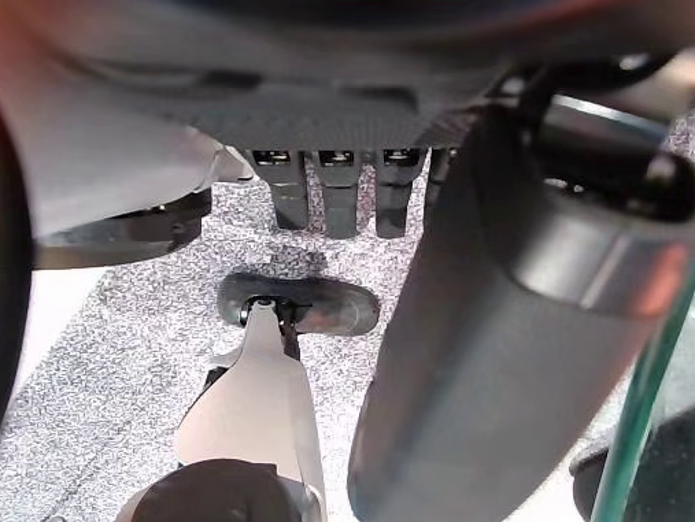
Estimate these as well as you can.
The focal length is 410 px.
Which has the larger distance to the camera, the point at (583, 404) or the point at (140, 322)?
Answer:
the point at (140, 322)
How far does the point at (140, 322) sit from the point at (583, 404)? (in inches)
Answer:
24.3 inches
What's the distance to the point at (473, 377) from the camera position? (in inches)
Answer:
3.0 inches
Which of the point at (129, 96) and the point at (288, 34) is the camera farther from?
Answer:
the point at (129, 96)
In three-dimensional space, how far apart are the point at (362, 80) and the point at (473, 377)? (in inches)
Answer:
2.2 inches
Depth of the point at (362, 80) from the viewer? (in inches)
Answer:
2.4 inches
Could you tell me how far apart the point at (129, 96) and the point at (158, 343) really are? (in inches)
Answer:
22.6 inches
